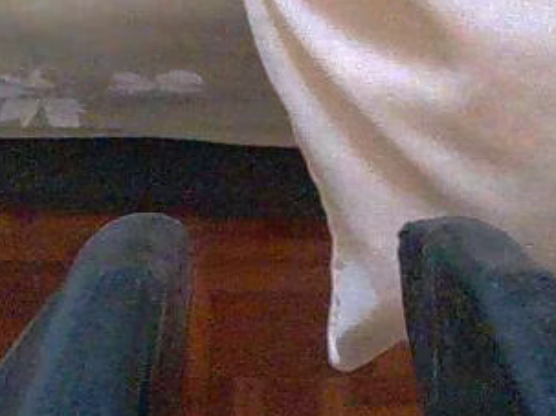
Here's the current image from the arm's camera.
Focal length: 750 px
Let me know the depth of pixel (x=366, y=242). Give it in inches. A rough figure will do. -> 9 inches.
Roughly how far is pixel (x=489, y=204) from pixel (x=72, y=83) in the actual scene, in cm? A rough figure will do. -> 21 centimeters.
